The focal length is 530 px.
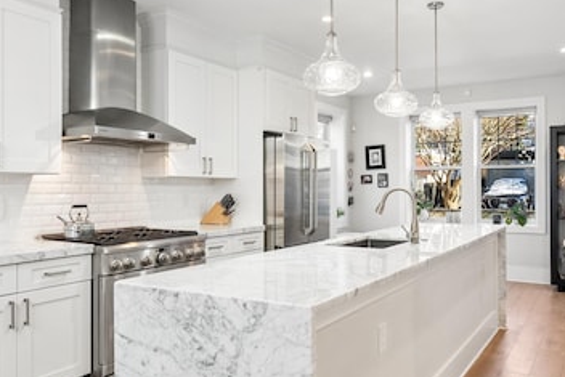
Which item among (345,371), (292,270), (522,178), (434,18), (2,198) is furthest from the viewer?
(522,178)

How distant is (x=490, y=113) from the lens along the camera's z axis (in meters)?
6.85

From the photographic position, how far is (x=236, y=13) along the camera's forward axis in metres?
4.28

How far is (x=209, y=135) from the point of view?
4694 millimetres

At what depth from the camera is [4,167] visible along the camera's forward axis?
10.6ft

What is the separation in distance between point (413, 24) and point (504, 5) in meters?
0.78

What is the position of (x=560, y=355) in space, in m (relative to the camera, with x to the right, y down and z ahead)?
(2.04, 1.22, 3.73)

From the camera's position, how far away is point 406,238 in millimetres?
3401

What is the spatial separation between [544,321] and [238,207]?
3000mm

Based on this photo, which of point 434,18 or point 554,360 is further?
point 434,18

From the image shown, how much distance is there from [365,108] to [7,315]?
19.1 feet

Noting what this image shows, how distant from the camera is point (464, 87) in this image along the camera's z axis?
690 cm

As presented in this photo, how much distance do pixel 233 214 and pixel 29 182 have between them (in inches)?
73.6

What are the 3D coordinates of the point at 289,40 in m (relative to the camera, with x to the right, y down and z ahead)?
(0.08, -1.42, 5.04)

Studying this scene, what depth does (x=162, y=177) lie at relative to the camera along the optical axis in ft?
14.7

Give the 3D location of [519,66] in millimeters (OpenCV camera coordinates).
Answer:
(2805, -1445, 6013)

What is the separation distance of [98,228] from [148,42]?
5.17ft

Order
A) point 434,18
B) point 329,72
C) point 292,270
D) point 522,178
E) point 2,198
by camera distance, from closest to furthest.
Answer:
point 292,270, point 329,72, point 2,198, point 434,18, point 522,178

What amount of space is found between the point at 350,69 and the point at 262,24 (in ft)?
6.50

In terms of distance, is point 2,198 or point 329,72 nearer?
point 329,72

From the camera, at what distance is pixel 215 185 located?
16.9 feet

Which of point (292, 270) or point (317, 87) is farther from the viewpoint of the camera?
point (317, 87)

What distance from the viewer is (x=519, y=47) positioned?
5.23 meters
